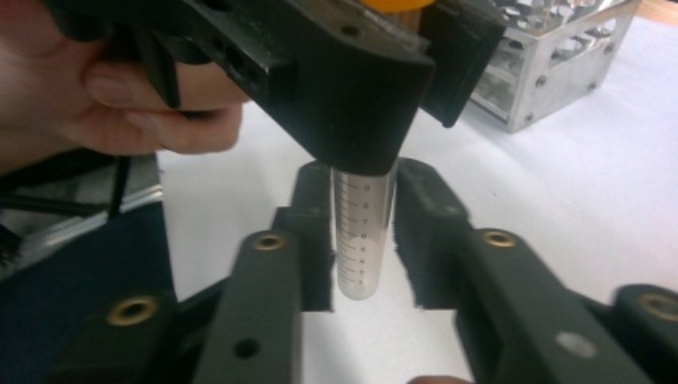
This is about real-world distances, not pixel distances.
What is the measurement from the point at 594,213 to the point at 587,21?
12.8 cm

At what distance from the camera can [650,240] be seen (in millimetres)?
193

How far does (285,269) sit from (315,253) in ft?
0.047

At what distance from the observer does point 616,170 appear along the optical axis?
0.229m

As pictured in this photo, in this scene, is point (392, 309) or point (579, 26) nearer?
point (392, 309)

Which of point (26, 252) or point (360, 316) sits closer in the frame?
point (360, 316)

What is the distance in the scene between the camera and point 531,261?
6.4 cm

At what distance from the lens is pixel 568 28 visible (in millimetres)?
222

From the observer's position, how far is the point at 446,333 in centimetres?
17.6

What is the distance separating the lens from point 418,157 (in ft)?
0.862

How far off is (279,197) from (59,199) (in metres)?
1.373

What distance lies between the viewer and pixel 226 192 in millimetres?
270

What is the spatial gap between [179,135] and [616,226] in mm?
240

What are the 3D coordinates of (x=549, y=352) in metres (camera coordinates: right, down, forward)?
(0.027, 0.021, 0.045)

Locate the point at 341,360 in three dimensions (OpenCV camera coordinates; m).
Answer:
(0.002, 0.085, 0.175)

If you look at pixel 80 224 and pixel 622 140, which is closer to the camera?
pixel 622 140

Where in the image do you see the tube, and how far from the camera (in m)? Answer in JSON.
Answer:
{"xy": [363, 240], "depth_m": 0.099}

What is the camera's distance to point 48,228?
119.2 centimetres
